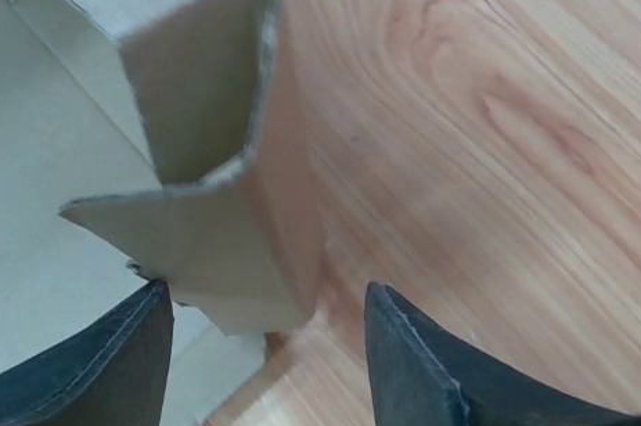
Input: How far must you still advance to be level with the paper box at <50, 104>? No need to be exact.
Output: 13 centimeters
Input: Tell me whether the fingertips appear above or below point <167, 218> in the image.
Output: below
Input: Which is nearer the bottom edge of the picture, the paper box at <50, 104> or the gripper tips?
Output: the gripper tips
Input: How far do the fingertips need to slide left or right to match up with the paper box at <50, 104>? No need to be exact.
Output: 9 centimeters left
